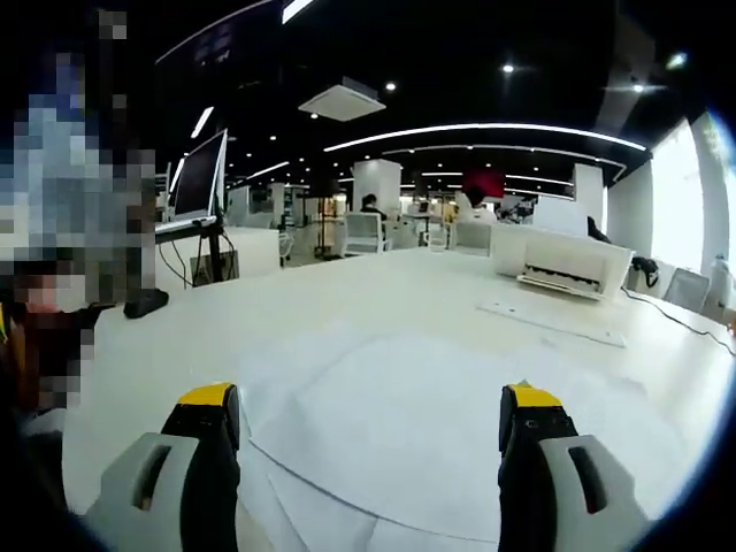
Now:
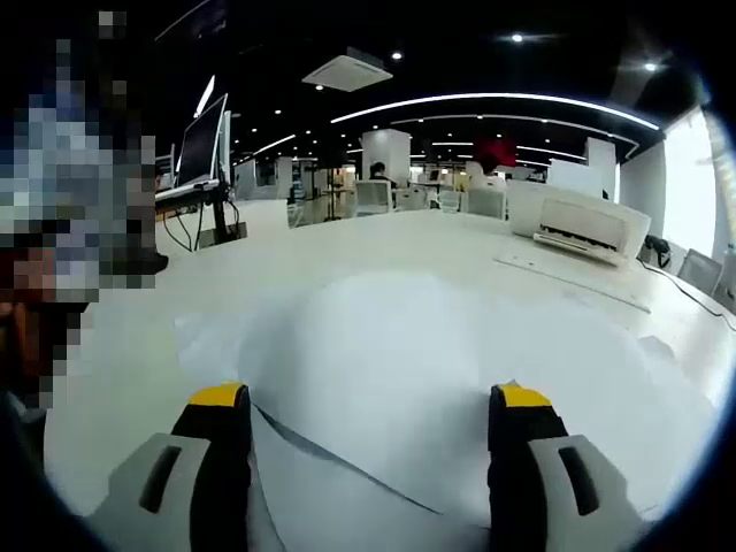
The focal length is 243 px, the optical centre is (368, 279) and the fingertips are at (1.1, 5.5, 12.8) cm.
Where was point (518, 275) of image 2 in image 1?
[498, 323]
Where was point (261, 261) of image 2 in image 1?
[255, 304]
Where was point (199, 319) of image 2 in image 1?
[200, 360]
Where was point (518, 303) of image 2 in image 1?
[494, 354]
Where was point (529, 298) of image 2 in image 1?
[505, 348]
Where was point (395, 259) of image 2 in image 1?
[384, 310]
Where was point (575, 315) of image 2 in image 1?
[551, 363]
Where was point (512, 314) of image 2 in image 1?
[487, 366]
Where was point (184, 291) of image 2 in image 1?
[183, 331]
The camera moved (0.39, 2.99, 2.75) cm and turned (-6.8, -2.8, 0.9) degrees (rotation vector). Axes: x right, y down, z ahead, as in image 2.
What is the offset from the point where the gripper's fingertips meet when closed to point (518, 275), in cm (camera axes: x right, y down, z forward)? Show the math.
Match in image 1: (498, 323)
Lens distortion: too large to triangulate
Estimated depth ≈ 27.7 cm
Right of the camera ≈ 19.7 cm
Down from the camera ≈ -0.5 cm
From the fingertips = (right, down, depth) − fingertips = (19.7, -0.5, 27.7) − (1.1, 5.5, 12.8) = (18.6, -6.0, 14.9) cm
Would the fingertips close on that exact spot? no
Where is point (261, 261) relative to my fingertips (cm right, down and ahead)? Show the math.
Match in image 1: (255, 304)
Lens distortion: too large to triangulate
Estimated depth ≈ 32.3 cm
Right of the camera ≈ -15.4 cm
Down from the camera ≈ -2.6 cm
From the fingertips = (right, down, depth) − fingertips = (-15.4, -2.6, 32.3) − (1.1, 5.5, 12.8) = (-16.5, -8.1, 19.5) cm
Would the fingertips close on that exact spot? no
